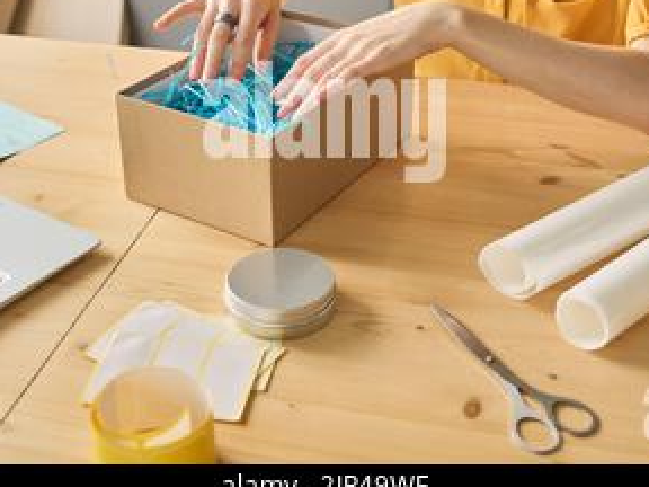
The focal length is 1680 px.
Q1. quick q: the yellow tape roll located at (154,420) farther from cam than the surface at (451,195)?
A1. Nope.

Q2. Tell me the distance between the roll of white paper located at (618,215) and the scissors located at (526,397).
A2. Approx. 0.25 m.

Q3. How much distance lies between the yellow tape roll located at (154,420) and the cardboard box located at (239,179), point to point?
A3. Approx. 0.30 m.

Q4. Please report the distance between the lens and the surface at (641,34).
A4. Approx. 1.80 m.

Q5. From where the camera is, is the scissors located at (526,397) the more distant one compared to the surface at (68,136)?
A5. Nope.

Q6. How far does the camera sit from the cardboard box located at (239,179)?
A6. Approx. 1.57 m.

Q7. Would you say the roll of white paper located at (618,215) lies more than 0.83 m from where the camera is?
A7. Yep.

